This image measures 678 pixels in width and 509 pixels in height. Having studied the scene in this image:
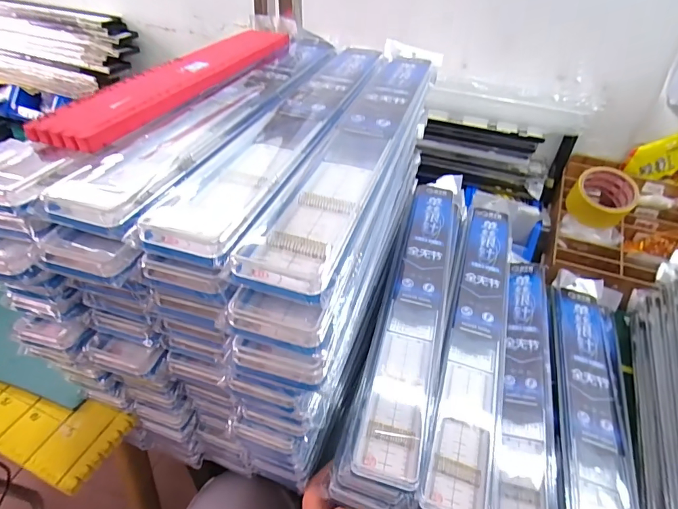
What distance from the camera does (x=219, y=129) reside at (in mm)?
335

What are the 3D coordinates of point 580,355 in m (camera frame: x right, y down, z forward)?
(0.309, 0.130, 0.516)

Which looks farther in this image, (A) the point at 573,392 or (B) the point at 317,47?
(B) the point at 317,47

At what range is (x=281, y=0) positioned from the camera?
557 mm

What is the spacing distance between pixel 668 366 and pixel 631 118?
40.0 centimetres

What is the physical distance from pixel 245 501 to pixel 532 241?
563mm

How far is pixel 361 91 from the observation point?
0.419m

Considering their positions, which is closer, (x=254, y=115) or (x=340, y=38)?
(x=254, y=115)

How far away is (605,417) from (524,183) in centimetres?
40.2

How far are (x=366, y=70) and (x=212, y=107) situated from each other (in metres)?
0.201

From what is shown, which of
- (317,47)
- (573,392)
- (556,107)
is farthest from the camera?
(556,107)

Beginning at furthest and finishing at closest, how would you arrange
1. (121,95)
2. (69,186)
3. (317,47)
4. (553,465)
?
(317,47), (553,465), (121,95), (69,186)

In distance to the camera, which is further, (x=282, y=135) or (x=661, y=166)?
(x=661, y=166)

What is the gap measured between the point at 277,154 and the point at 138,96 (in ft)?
0.418

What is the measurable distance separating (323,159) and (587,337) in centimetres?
44.9

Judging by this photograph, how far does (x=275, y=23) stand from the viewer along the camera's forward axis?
57.0 centimetres

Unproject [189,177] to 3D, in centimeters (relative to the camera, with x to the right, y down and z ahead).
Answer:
(-10.5, -5.4, 28.4)

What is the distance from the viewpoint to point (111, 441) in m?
0.378

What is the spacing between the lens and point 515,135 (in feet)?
2.231

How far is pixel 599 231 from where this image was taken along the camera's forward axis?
0.656 meters

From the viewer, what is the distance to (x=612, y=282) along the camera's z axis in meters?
0.622

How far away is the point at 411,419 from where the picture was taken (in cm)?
35.5

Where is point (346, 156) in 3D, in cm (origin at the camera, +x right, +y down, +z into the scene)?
(0.6, -8.1, 33.5)
